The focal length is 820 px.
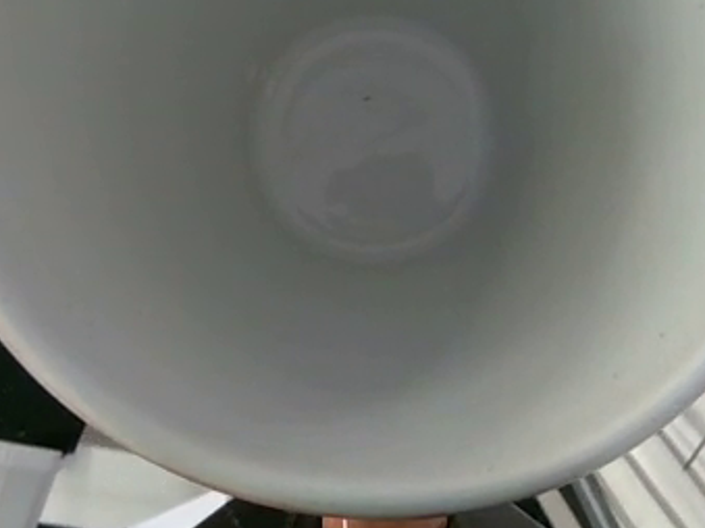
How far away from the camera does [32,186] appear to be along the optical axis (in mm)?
89

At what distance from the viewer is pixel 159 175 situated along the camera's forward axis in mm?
113

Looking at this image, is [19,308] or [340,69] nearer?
[19,308]

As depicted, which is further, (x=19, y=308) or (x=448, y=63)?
(x=448, y=63)

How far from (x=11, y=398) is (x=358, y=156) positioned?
294mm

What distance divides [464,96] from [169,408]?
0.079 m

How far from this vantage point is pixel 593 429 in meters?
0.076

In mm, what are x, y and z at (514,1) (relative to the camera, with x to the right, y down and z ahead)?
(24, -38, 121)

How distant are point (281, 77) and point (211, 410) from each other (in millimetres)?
69

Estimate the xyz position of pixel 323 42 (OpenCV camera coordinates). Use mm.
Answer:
(-5, -36, 136)

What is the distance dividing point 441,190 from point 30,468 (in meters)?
0.330

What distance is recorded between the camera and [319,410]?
0.092m

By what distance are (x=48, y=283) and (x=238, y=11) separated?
5.7 cm

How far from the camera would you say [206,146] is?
12.4 cm

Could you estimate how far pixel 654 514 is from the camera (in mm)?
443

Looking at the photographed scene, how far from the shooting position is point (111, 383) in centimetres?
7.8

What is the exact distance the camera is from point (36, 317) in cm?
7.8

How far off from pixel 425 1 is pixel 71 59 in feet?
0.189

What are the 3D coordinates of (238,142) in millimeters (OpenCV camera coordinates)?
(-18, -19, 131)

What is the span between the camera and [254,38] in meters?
0.129
